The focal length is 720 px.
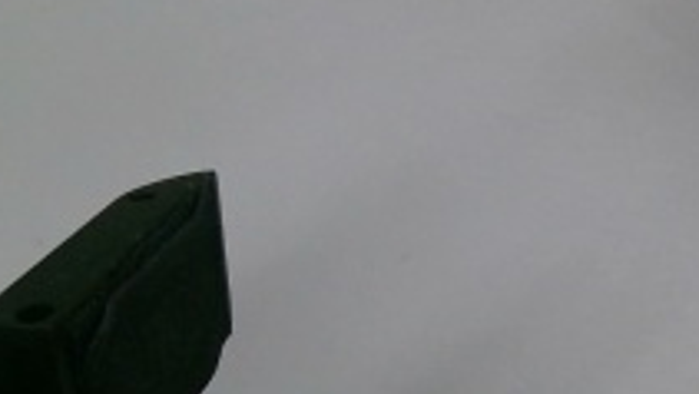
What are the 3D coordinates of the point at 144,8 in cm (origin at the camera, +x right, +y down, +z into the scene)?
(-7.7, -7.2, 29.4)

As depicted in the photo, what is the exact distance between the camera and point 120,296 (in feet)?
0.251

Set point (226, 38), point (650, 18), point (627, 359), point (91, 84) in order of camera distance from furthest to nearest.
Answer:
point (650, 18) > point (226, 38) > point (91, 84) > point (627, 359)

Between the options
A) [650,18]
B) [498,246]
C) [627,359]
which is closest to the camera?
[627,359]

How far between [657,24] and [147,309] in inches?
12.29

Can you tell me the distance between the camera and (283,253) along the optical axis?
0.780 ft

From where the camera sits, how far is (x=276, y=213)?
24.6cm

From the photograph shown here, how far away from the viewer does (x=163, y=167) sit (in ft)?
0.828

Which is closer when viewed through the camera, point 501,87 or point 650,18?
point 501,87

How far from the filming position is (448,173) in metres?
0.263

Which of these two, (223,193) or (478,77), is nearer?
(223,193)

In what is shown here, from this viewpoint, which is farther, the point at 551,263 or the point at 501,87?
the point at 501,87

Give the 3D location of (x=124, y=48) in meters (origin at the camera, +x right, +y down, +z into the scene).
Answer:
(-0.081, -0.054, 0.281)

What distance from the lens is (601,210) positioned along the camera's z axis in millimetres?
260

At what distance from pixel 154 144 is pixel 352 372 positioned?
0.344ft

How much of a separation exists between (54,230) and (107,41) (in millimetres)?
82

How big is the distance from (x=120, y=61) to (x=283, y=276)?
0.106 meters

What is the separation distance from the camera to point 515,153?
0.893 ft

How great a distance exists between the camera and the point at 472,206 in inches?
10.07

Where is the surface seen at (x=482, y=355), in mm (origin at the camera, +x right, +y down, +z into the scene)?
(42, 50, 223)

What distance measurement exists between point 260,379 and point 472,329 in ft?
0.220

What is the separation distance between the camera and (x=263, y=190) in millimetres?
251

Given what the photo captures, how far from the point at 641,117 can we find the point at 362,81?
118 mm
